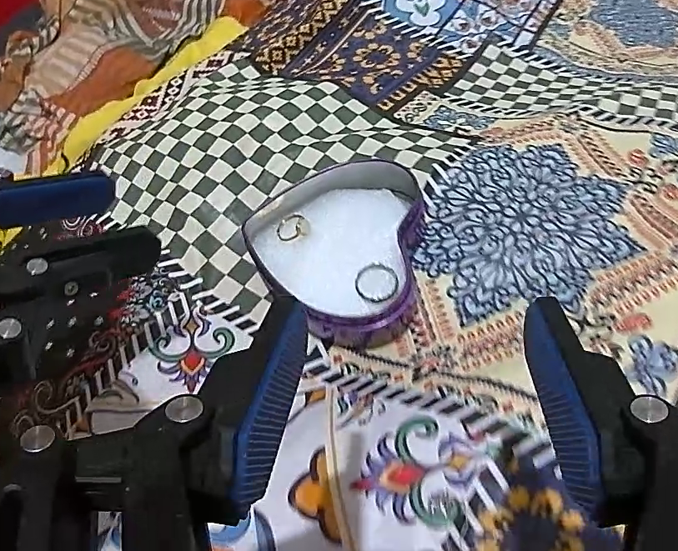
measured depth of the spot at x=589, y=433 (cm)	7.5
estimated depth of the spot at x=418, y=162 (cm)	31.7
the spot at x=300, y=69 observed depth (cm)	43.0
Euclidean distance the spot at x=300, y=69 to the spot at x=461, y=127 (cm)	16.1
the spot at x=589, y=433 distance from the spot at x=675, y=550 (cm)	2.9
